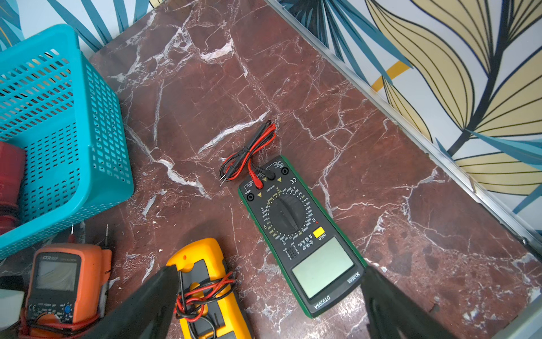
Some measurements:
Input: Determine if the end effector, advanced 6 cm along its pointing direction, would still be short of the yellow multimeter located at [205, 293].
Output: yes
Input: teleop check: sideways distance from claw to the yellow multimeter located at [205, 293] in cm?
Output: 7.2 cm left, roughly.
